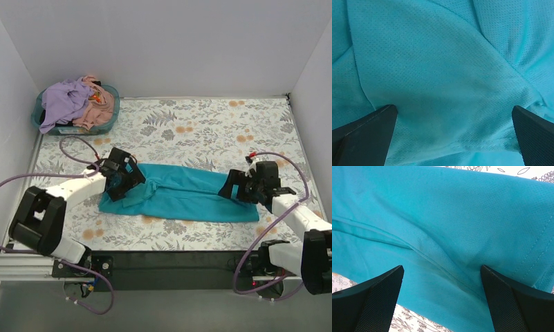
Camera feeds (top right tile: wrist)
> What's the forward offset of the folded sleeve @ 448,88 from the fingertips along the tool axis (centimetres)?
Roughly 1.6 centimetres.
